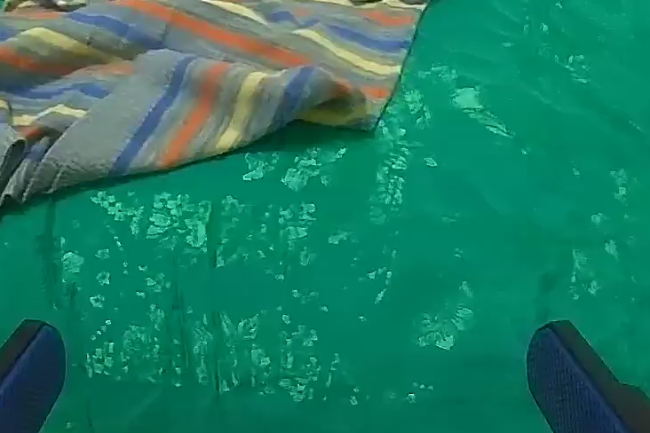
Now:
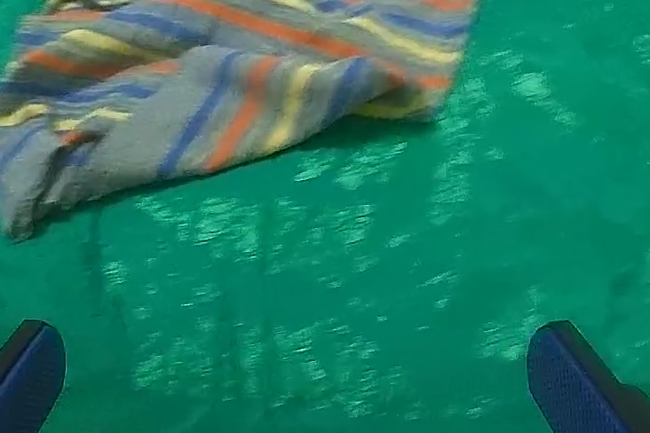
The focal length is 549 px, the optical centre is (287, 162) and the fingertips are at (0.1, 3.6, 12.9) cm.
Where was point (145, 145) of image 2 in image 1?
[100, 142]
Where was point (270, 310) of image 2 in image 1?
[218, 300]
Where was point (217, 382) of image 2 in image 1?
[167, 368]
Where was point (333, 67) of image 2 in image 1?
[281, 75]
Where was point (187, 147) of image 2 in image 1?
[141, 146]
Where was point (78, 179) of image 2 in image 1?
[34, 173]
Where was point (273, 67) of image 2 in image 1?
[224, 73]
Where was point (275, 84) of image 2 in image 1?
[227, 89]
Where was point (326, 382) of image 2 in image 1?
[271, 368]
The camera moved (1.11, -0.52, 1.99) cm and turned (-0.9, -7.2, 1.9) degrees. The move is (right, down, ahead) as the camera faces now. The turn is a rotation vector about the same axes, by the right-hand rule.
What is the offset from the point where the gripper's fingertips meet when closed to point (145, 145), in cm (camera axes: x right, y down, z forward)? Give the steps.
Match in image 1: (100, 142)
Lens distortion: too large to triangulate
Estimated depth ≈ 35.6 cm
Right of the camera ≈ -9.5 cm
Down from the camera ≈ -1.2 cm
From the fingertips = (right, down, depth) − fingertips = (-9.5, -1.2, 35.6) − (0.1, 3.6, 12.9) = (-9.6, -4.8, 22.7) cm
Between the fingers? no
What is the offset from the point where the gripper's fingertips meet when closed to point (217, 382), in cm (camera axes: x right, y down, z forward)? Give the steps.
Match in image 1: (167, 368)
Lens distortion: too large to triangulate
Estimated depth ≈ 27.9 cm
Right of the camera ≈ -3.8 cm
Down from the camera ≈ 12.0 cm
From the fingertips = (right, down, depth) − fingertips = (-3.8, 12.0, 27.9) − (0.1, 3.6, 12.9) = (-3.9, 8.4, 15.0) cm
Between the fingers? no
